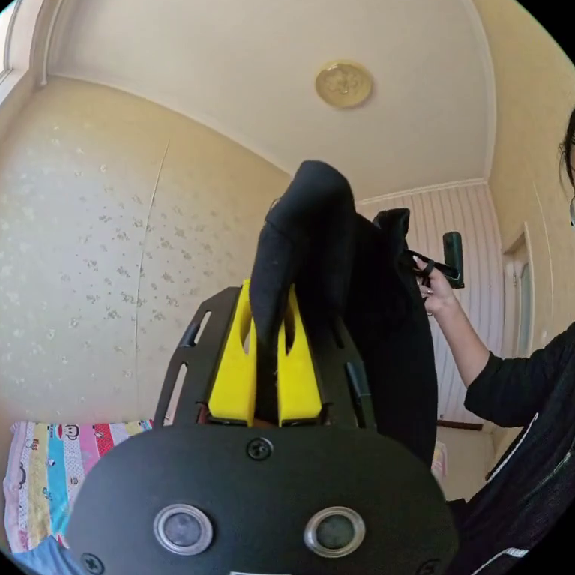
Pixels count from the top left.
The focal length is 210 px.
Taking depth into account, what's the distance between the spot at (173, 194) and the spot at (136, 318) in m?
Best guess: 0.94 metres.
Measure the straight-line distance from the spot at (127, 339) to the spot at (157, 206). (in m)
approx 0.95 metres
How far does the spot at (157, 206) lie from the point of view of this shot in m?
Close to 1.25 metres.
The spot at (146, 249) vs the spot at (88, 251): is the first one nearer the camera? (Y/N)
N
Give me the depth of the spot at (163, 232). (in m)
Approximately 1.31 metres.
